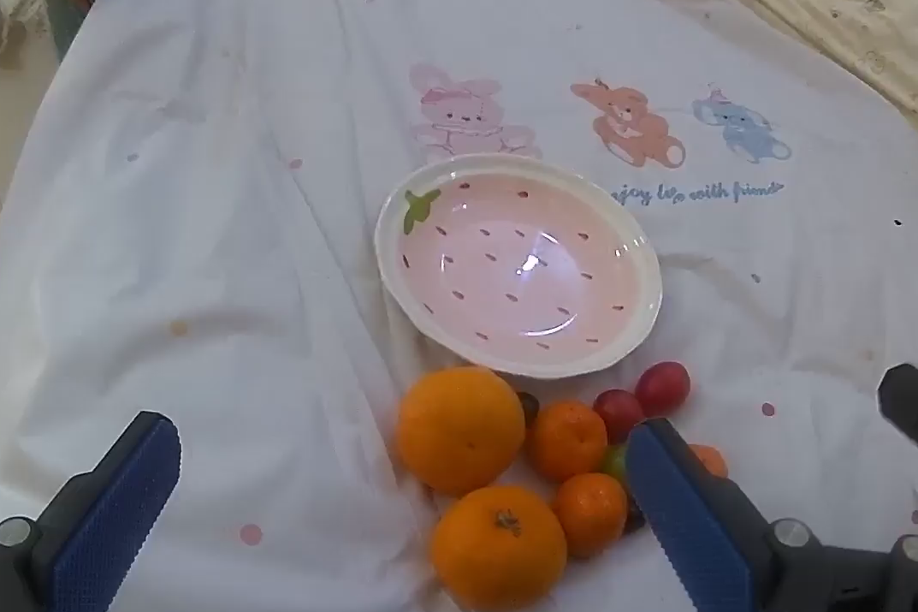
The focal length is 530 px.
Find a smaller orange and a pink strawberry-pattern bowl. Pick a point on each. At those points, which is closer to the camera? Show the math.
Smaller orange: at (590, 505), depth ≈ 22.3 cm
Pink strawberry-pattern bowl: at (514, 262), depth ≈ 36.9 cm
Comparison: 22.3 < 36.9
Closer to the camera: smaller orange
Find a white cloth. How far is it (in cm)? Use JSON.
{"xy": [224, 130], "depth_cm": 40.6}
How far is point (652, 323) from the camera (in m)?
0.31
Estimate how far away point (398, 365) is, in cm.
29.4
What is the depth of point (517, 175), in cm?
40.5
